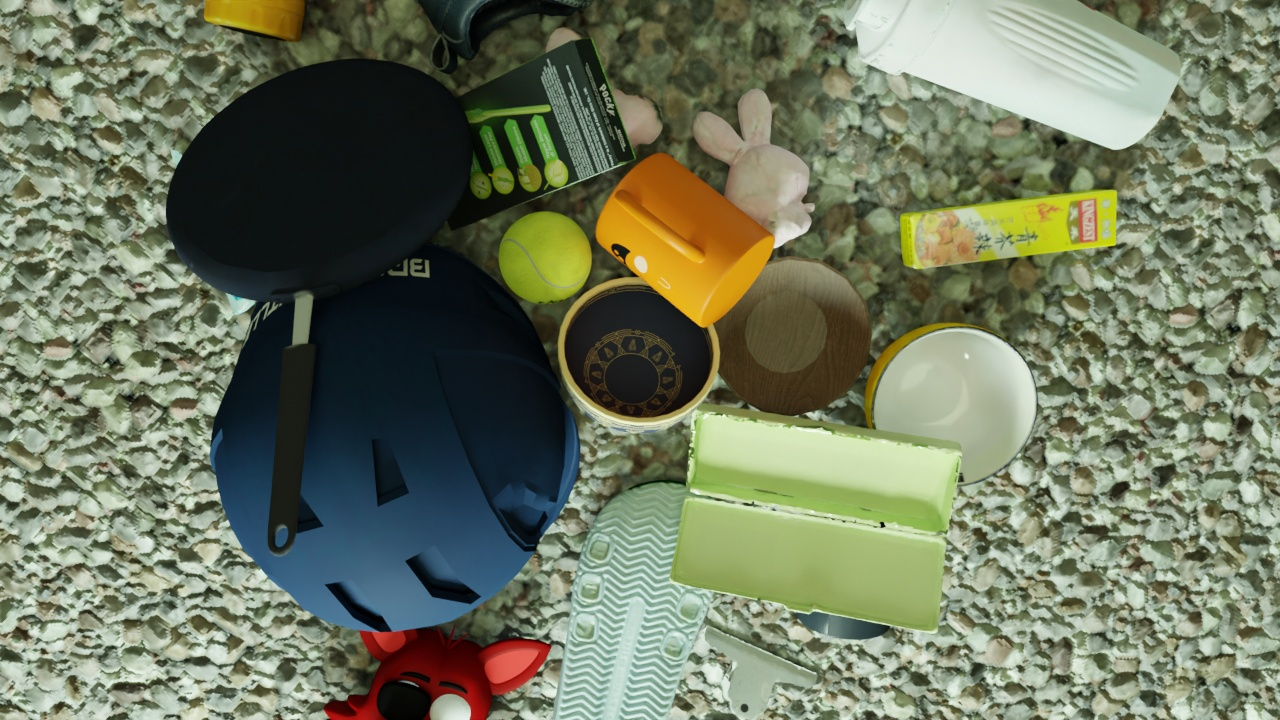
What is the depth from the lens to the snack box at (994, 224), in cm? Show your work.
Edges: (901, 242), (1117, 214)
Actual span across the line of sight ≈ 15.8 cm
Span in the image = √((1117 - 901)² + (242 - 214)²) = 218 px
Focal length ≈ 920 px
Distance from the camera = focal length × actual span / span in the image = 920 × 15.8 / 218 = 66.7 cm
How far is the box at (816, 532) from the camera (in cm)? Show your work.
Edges: (683, 503), (945, 543)
Actual span across the line of sight ≈ 18.6 cm
Span in the image = √((945 - 683)² + (543 - 503)²) = 265 px
Distance from the camera = focal length × actual span / span in the image = 920 × 18.6 / 265 = 64.6 cm
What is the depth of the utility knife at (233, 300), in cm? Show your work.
Edges: (180, 151), (246, 312)
Actual span across the line of sight ≈ 12.6 cm
Span in the image = √((246 - 180)² + (312 - 151)²) = 174 px
Distance from the camera = focal length × actual span / span in the image = 920 × 12.6 / 174 = 66.6 cm
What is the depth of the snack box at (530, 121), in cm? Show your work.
Edges: (448, 224), (635, 154)
Actual span across the line of sight ≈ 13.4 cm
Span in the image = √((635 - 448)² + (224 - 154)²) = 200 px
Distance from the camera = focal length × actual span / span in the image = 920 × 13.4 / 200 = 61.6 cm
